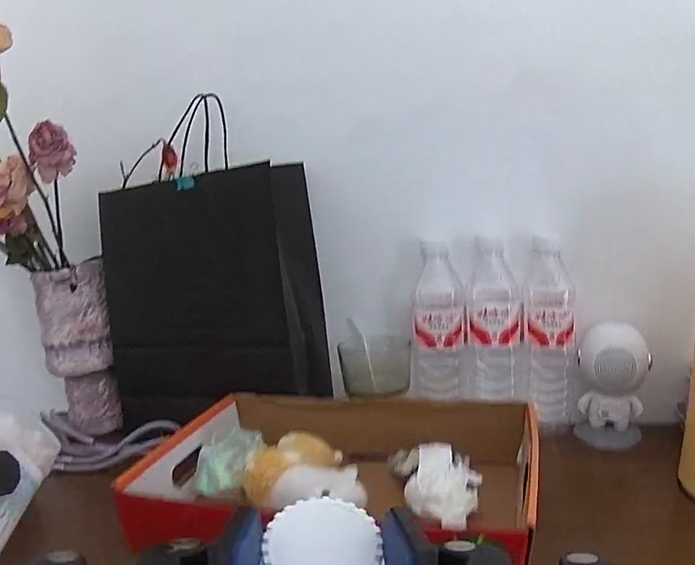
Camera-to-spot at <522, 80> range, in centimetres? 59.0
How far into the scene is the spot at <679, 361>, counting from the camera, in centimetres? 58.3
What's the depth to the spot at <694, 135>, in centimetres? 54.2
